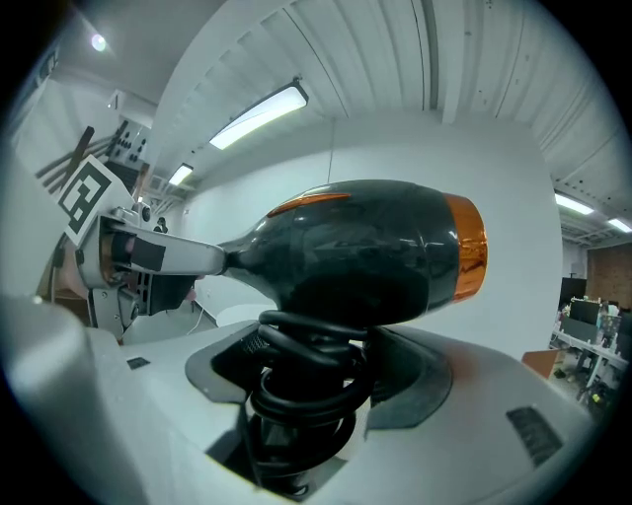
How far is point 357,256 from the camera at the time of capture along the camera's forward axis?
7.3 cm

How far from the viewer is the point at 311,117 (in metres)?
1.228

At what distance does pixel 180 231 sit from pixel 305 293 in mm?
4699

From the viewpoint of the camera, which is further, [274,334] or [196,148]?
[196,148]

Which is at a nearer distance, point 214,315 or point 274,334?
point 274,334

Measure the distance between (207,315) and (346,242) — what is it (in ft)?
8.907

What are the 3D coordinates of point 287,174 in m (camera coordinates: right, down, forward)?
(-0.288, -0.779, 1.396)

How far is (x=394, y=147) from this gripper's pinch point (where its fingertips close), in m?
1.326

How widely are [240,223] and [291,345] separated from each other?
1.879m

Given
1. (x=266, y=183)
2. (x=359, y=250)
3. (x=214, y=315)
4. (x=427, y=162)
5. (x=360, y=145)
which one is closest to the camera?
(x=359, y=250)

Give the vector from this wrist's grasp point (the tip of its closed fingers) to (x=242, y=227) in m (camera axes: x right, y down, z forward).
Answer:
(-0.869, -0.332, 1.542)

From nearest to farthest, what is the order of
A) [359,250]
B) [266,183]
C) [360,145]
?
1. [359,250]
2. [360,145]
3. [266,183]

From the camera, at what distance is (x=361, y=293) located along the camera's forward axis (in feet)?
0.260

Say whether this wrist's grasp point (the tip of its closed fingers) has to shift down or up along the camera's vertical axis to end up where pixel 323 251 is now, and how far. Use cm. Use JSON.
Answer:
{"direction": "up", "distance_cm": 5.3}

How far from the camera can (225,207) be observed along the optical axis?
192.1cm

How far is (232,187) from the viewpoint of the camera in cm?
190.5

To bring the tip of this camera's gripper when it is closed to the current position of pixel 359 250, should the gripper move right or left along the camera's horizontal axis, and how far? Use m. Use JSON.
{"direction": "right", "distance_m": 0.029}

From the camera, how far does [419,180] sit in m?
0.840

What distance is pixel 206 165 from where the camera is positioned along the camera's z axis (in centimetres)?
218.0

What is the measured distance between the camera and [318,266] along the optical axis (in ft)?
0.260

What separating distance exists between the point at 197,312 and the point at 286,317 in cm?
291.8

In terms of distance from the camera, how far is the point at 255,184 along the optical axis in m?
1.634

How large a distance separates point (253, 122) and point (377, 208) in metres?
1.491

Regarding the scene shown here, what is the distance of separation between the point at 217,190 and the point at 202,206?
0.609m

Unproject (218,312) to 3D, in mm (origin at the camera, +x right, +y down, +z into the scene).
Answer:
(-1349, 849, 1761)

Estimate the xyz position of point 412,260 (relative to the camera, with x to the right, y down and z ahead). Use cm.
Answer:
(4.9, 0.5, 6.8)
